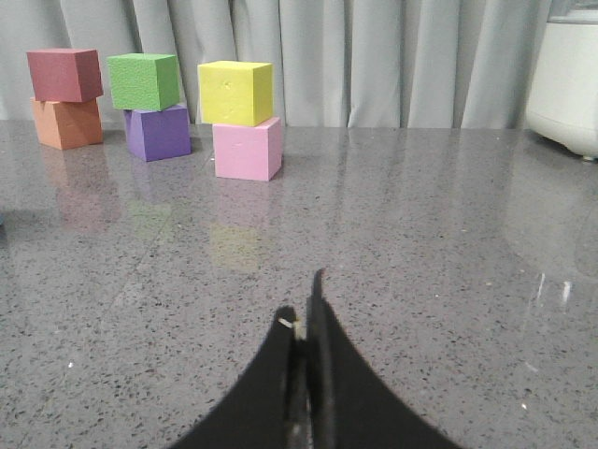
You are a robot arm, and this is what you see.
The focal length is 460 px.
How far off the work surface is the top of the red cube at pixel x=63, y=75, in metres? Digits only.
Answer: 0.118
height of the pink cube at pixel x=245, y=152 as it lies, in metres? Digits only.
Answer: 0.057
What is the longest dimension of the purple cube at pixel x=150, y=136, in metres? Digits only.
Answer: 0.079
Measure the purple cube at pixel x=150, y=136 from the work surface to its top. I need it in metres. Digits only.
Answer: 0.056
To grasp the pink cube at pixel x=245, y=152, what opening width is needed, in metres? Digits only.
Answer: 0.077
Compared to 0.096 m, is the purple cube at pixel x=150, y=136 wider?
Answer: no
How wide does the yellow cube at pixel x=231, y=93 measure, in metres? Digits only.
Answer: 0.078
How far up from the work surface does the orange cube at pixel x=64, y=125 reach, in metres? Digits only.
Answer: 0.055
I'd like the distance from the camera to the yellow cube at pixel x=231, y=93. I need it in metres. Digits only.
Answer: 0.480
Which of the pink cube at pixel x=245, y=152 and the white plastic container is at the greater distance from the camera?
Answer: white plastic container
